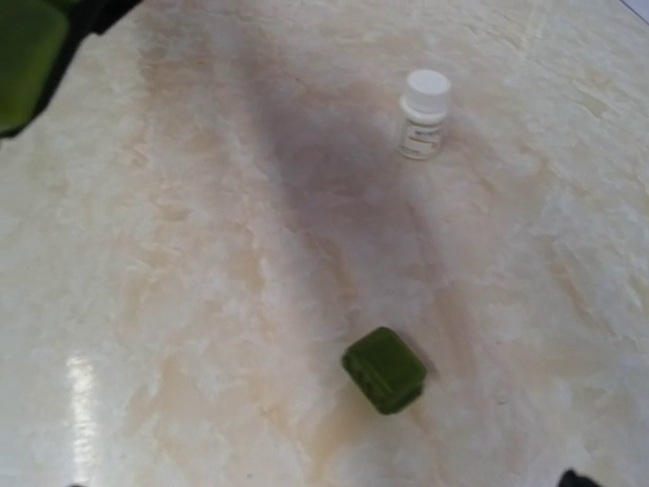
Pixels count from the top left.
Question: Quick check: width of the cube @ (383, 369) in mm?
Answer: 34

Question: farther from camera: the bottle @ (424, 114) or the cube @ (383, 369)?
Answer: bottle

